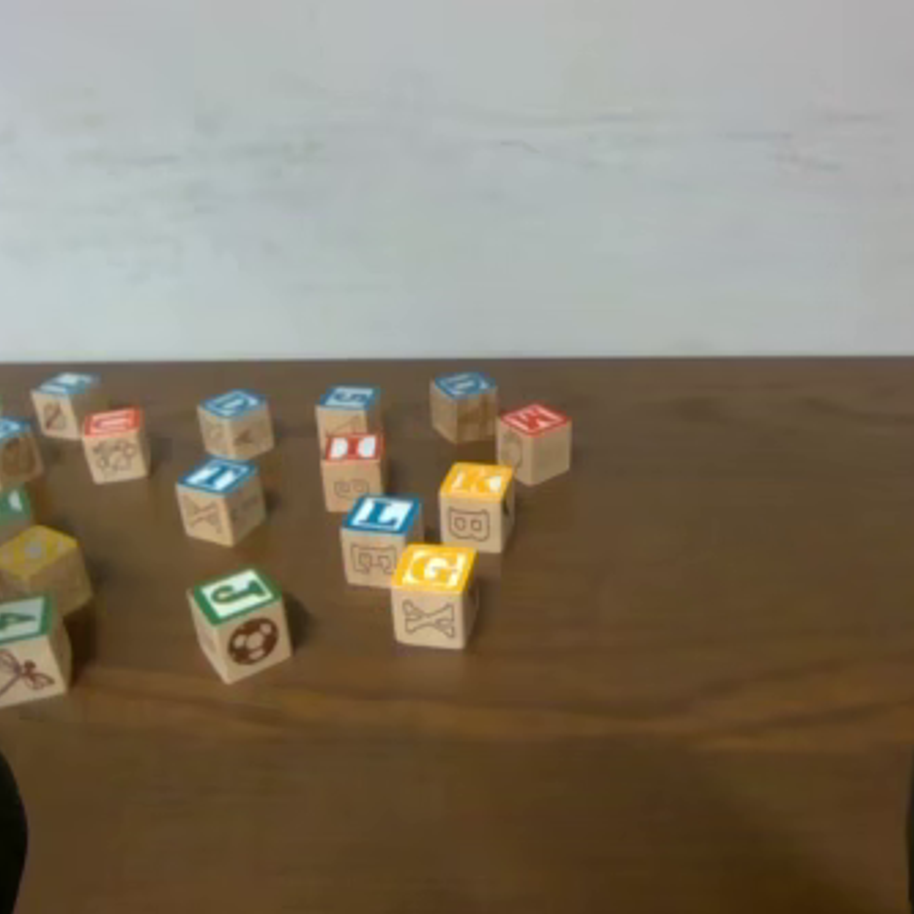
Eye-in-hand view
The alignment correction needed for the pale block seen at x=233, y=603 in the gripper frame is 8.5cm to the left and 11.3cm down.
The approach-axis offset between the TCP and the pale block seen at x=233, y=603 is 22.3cm.
